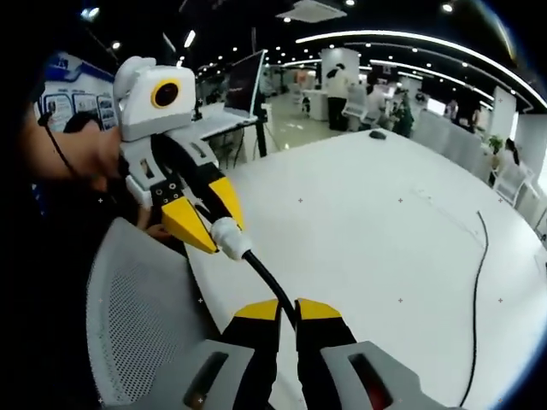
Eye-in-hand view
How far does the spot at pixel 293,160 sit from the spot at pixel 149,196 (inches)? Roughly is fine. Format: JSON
{"answer_in": 21}
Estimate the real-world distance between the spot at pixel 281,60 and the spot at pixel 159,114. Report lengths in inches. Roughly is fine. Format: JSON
{"answer_in": 242}
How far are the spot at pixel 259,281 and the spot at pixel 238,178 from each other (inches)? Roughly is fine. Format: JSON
{"answer_in": 13}
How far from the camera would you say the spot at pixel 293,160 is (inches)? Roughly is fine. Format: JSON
{"answer_in": 24}
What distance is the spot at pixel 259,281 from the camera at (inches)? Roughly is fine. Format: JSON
{"answer_in": 11}
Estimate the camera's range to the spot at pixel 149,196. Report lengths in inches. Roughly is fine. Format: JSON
{"answer_in": 4}
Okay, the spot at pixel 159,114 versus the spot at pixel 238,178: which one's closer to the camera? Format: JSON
{"answer": "spot at pixel 159,114"}
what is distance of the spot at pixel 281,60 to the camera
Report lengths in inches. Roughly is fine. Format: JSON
{"answer_in": 164}
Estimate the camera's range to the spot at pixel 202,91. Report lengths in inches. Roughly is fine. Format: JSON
{"answer_in": 153}
